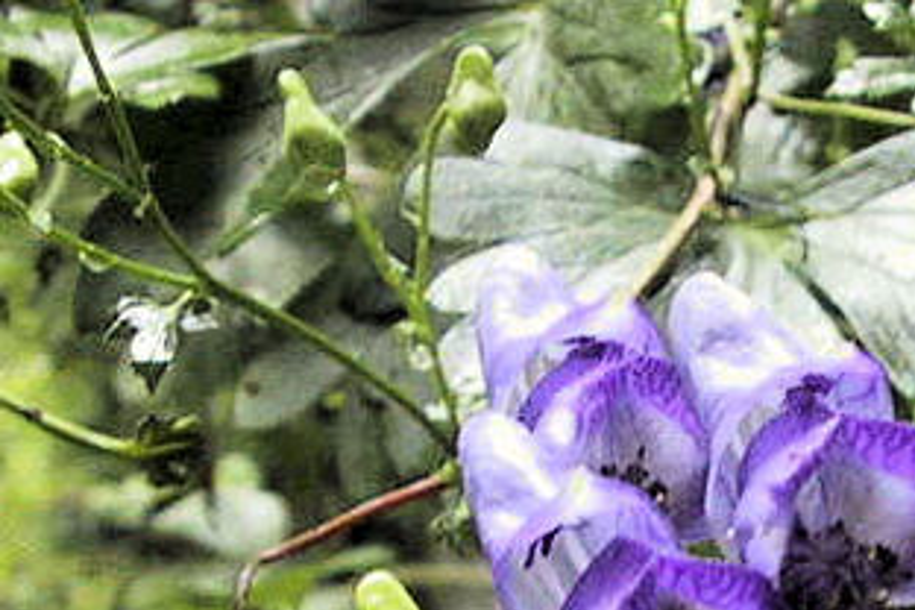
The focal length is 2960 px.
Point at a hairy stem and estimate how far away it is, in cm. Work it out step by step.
Location: (423, 268)
Edge pixels: (435, 112), (453, 429)
Size in pixels = √((453 − 435)² + (429 − 112)²) = 318 px
Physical size ≈ 2.8 cm
Depth = focal length × physical size ÷ size in pixels = 2960 × 2.8 ÷ 318 = 26.1 cm
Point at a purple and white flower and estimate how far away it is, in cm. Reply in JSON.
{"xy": [860, 558], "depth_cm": 21.7}
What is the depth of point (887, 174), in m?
0.289
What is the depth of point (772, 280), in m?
0.281
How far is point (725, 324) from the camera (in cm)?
23.3
